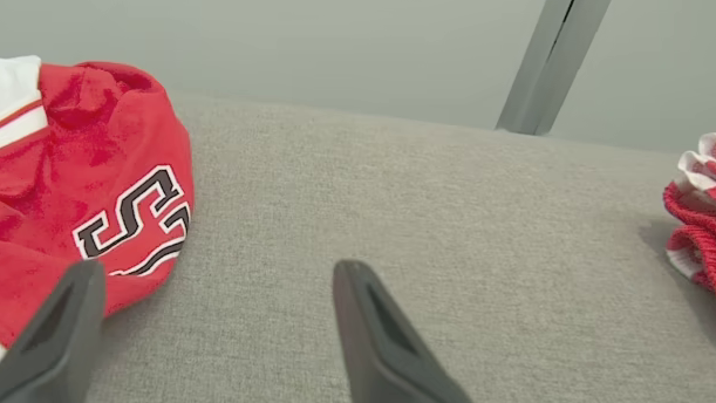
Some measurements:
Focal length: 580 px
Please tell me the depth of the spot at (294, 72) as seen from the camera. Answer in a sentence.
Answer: The range from the camera to the spot at (294, 72) is 30.7 inches.
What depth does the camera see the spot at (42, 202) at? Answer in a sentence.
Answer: Looking through the camera, the spot at (42, 202) is about 9.7 inches away.
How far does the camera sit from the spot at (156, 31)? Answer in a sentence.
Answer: The estimated depth of the spot at (156, 31) from the camera is 28.3 inches.
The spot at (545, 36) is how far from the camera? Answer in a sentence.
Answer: The spot at (545, 36) appears at a camera distance of 32.1 inches.
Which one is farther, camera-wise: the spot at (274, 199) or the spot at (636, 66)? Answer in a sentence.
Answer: Seen from the camera, of the spot at (274, 199) and the spot at (636, 66) the further one is the spot at (636, 66).
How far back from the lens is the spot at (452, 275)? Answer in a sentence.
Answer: Relative to the camera, the spot at (452, 275) sits at a depth of 12.0 inches.
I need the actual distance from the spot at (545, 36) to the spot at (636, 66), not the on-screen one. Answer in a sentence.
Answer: A string stretched from the spot at (545, 36) to the spot at (636, 66) would measure 5.1 inches.
